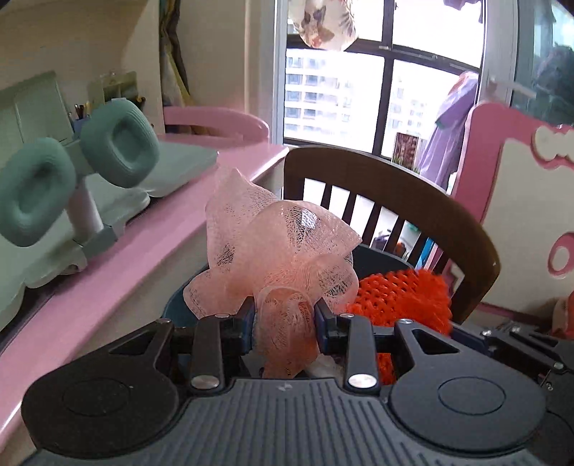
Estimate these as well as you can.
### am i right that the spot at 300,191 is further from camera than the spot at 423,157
No

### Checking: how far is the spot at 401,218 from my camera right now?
About 0.420 metres

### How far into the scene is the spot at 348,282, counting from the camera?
About 0.136 metres

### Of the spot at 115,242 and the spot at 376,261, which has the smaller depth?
The spot at 115,242

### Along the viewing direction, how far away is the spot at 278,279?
About 0.125 metres

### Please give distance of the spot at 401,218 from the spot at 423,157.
About 1.214 metres

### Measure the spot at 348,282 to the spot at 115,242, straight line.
About 0.247 metres

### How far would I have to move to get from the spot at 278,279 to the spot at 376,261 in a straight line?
About 0.216 metres

